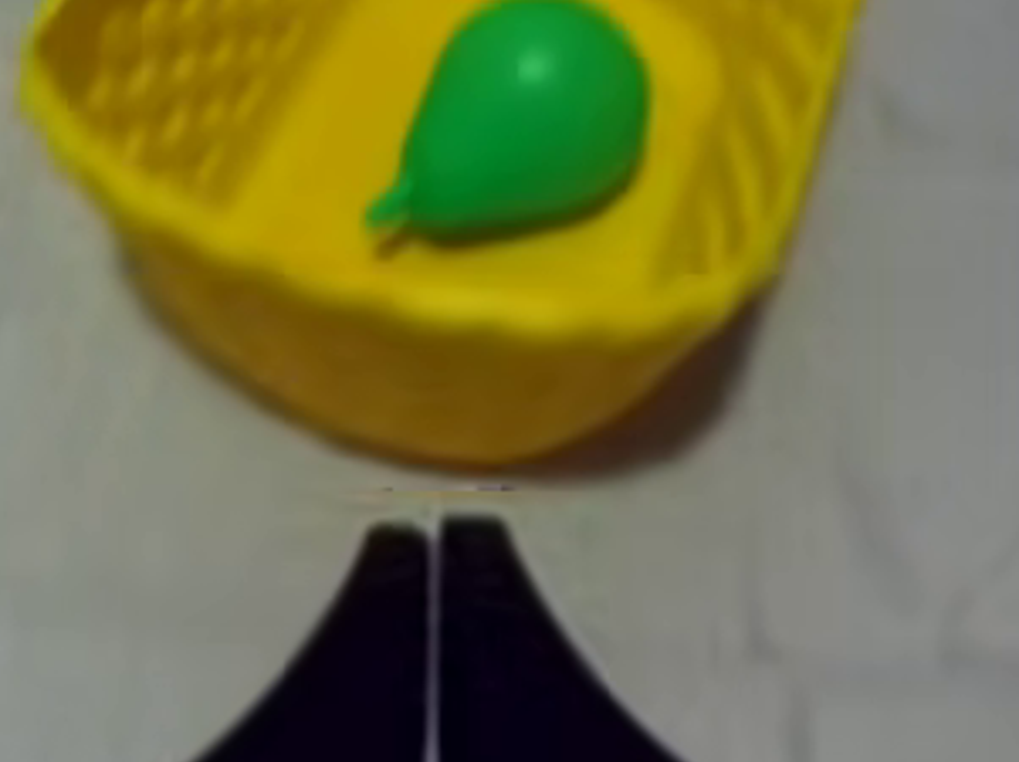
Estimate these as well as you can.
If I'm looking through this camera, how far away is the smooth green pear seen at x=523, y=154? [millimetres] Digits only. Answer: 366
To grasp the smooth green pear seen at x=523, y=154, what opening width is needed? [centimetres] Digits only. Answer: 6.4
